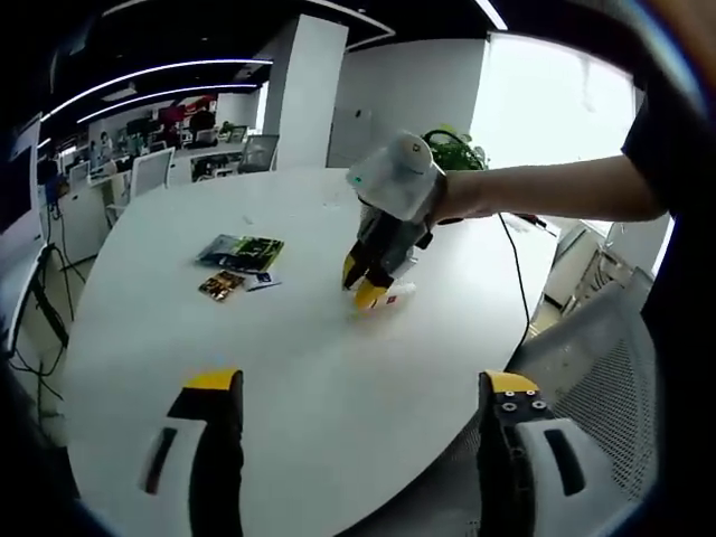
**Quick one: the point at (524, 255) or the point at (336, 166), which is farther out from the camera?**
The point at (336, 166).

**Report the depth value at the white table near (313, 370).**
24.2 centimeters.

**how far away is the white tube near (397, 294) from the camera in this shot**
36.6 centimeters.

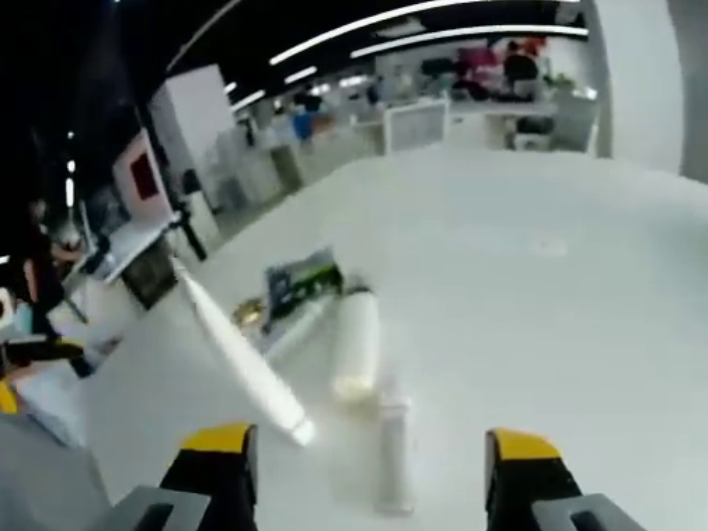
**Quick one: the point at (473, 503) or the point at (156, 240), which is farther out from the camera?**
The point at (156, 240).

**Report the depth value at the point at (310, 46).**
400.2 centimeters.

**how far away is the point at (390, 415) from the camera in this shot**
20.2 centimeters.

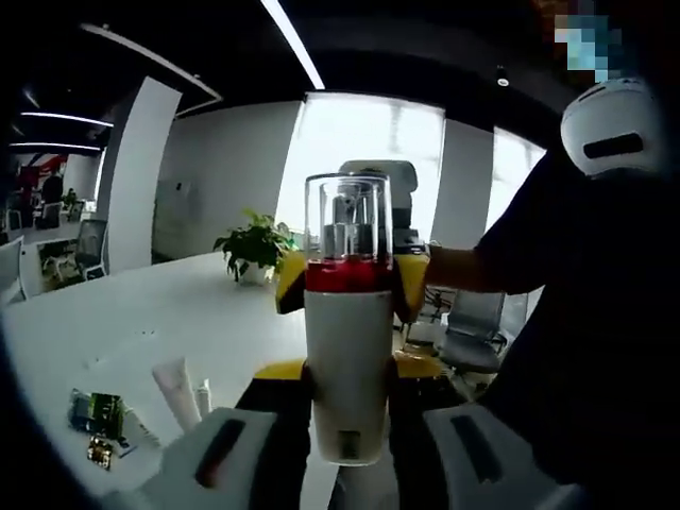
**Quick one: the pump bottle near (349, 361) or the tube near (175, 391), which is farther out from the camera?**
The tube.

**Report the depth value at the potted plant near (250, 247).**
98.8 centimeters.

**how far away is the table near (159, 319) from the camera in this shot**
52.1 centimeters.

